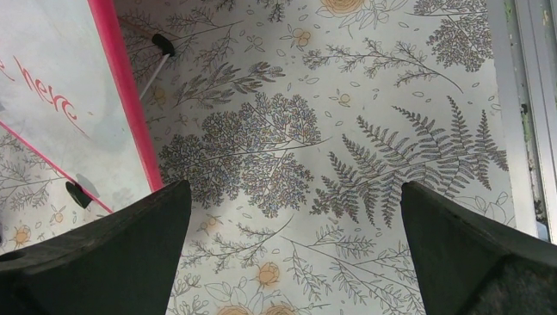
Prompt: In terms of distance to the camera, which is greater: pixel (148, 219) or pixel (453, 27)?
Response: Pixel (453, 27)

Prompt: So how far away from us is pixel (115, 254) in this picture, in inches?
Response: 3.6in

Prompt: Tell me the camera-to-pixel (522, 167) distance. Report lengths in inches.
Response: 11.0in

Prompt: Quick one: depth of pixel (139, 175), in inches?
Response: 8.1in

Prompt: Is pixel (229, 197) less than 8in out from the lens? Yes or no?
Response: No

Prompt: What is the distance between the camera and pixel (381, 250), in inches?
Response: 11.6in

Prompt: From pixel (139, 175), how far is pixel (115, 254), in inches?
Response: 4.7in

